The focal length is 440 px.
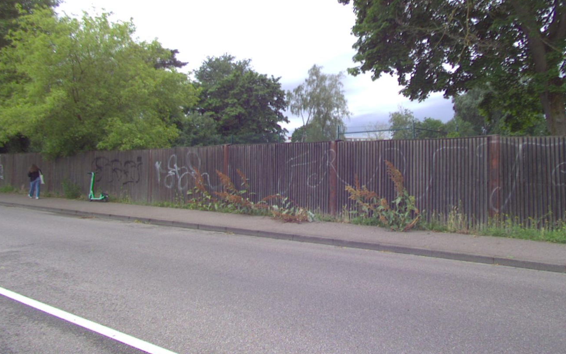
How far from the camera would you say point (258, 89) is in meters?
65.1

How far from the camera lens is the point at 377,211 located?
10027mm

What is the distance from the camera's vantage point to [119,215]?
44.0 ft

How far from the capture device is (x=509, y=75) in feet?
51.0

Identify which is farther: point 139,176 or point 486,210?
point 139,176

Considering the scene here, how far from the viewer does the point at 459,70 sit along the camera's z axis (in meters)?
16.9

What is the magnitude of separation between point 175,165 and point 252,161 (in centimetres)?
362

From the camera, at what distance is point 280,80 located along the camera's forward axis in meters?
69.6

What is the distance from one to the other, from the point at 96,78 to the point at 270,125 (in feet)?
164

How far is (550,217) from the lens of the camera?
8633 millimetres

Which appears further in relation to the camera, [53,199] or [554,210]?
[53,199]

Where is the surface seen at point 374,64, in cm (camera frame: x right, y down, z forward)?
(358, -430, 1685)

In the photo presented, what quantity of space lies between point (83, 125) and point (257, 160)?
8.84 metres

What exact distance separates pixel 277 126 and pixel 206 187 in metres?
58.2

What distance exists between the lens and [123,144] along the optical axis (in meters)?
18.1

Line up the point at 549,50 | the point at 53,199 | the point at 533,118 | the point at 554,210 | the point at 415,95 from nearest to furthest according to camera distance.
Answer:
1. the point at 554,210
2. the point at 549,50
3. the point at 415,95
4. the point at 53,199
5. the point at 533,118

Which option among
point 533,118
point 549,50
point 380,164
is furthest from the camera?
point 533,118

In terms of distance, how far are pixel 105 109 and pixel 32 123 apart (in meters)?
3.97

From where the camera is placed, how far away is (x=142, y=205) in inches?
633

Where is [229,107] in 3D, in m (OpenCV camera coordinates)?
(-8.27, -10.52, 67.11)

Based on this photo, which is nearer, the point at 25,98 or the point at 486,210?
the point at 486,210

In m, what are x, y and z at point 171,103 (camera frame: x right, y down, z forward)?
(-5.28, -3.36, 20.57)

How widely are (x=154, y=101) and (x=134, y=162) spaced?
5.35 metres
